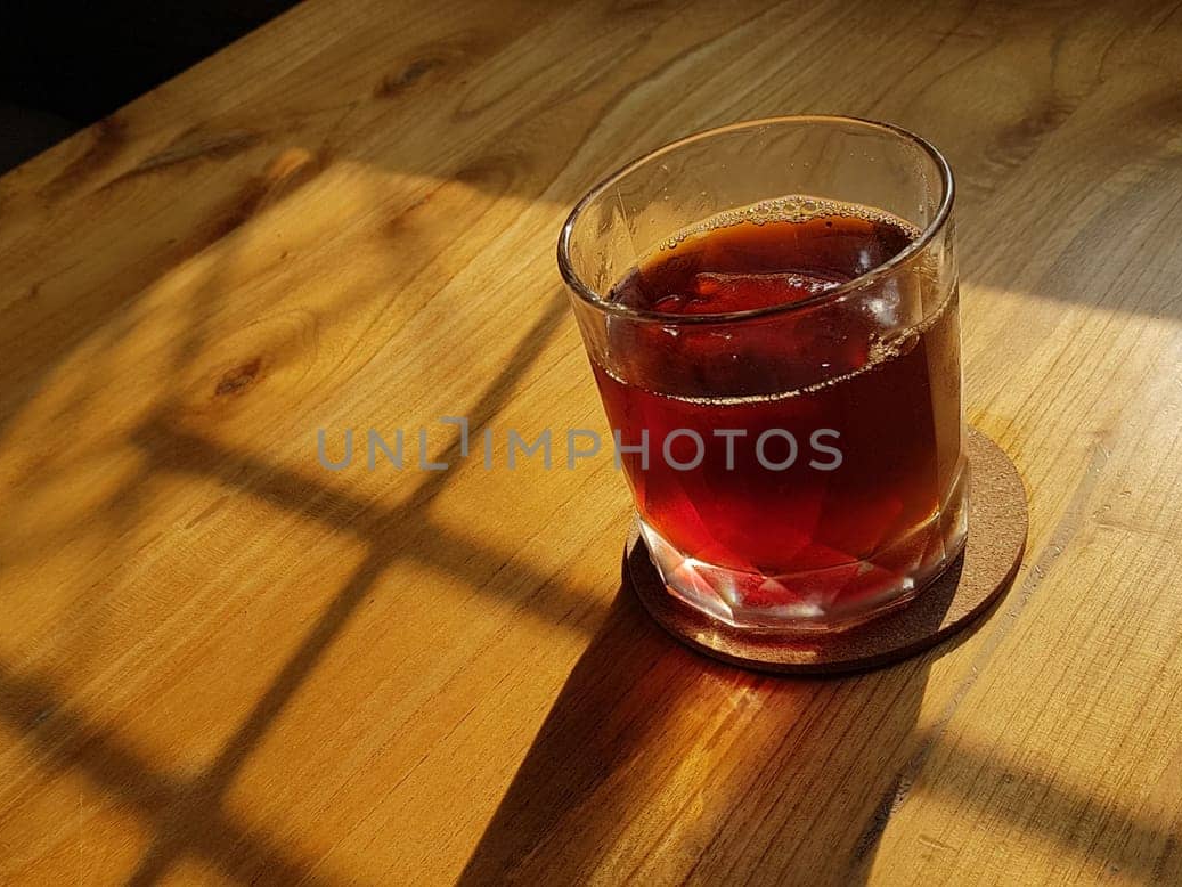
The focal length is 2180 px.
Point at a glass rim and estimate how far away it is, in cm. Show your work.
Position in the image: (763, 310)
Edge pixels: (557, 263), (952, 187)
Span in pixels = sqrt((952 - 557)^2 + (263 - 187)^2) = 402 px
True span: about 8.3 cm
Distance = focal length * true span / span in pixels = 2180 * 8.3 / 402 = 45.0 cm
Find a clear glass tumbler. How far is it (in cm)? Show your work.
Position in the image: (781, 365)
Edge pixels: (740, 124), (824, 628)
Span in pixels = sqrt((824 - 740)^2 + (628 - 124)^2) = 511 px
True span: about 11.0 cm
Distance = focal length * true span / span in pixels = 2180 * 11.0 / 511 = 46.9 cm
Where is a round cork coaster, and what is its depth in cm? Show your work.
Position in the image: (881, 631)
Edge pixels: (684, 641), (1022, 539)
Span in pixels = sqrt((1022 - 684)^2 + (641 - 539)^2) = 353 px
True span: about 7.7 cm
Distance = focal length * true span / span in pixels = 2180 * 7.7 / 353 = 47.6 cm
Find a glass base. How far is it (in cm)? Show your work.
Position in the image: (815, 585)
Edge pixels: (676, 595), (961, 552)
Span in pixels = sqrt((961 - 676)^2 + (595 - 552)^2) = 288 px
True span: about 6.3 cm
Distance = focal length * true span / span in pixels = 2180 * 6.3 / 288 = 47.7 cm
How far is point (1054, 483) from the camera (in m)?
0.498
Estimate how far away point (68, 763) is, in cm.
49.3
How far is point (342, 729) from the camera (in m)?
0.480
